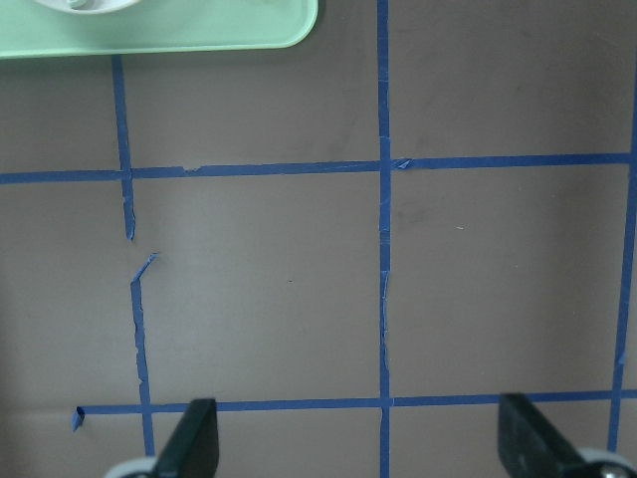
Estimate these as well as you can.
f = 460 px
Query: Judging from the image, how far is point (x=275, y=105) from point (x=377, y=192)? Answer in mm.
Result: The distance is about 125mm.
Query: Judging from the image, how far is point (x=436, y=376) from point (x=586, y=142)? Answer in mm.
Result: The distance is about 266mm.
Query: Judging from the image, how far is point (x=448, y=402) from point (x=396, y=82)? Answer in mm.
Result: The distance is about 320mm.
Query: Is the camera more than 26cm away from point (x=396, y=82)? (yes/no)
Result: Yes
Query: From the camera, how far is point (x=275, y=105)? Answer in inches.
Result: About 16.7in from the camera.
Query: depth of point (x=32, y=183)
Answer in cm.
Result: Depth: 43.5cm.
